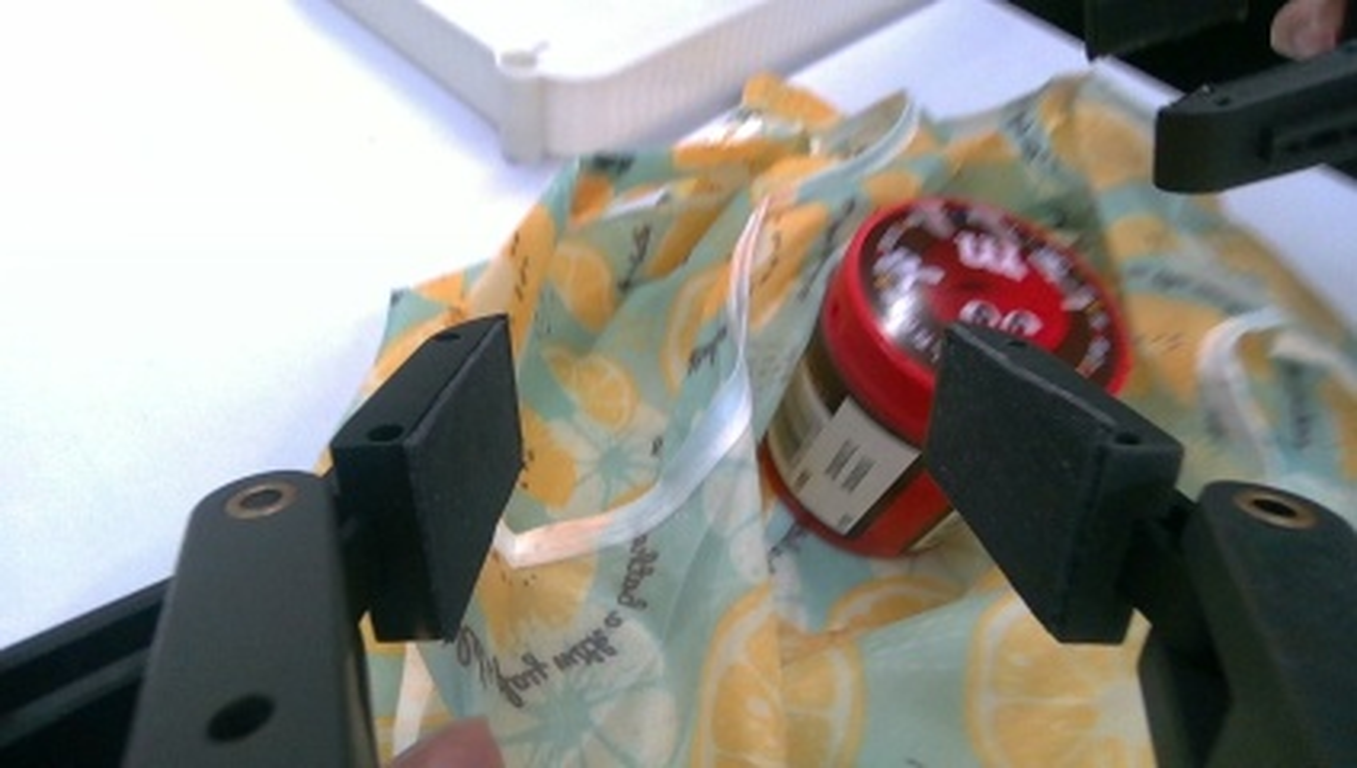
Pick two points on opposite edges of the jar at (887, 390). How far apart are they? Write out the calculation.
Physical span ≈ 8.9 cm
Edges: (776, 485), (1058, 248)
Span in pixels = √((1058 − 776)² + (485 − 248)²) = 368 px
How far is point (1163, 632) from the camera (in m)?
0.07
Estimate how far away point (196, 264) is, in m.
0.21
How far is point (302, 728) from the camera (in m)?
0.05
